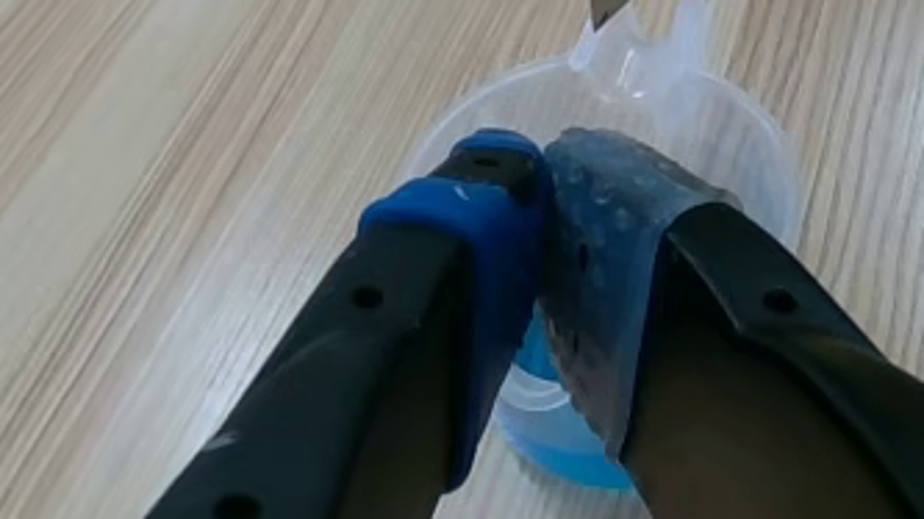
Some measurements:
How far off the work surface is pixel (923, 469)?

21.6cm.

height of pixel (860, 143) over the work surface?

0.0cm.

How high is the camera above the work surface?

28.1cm.

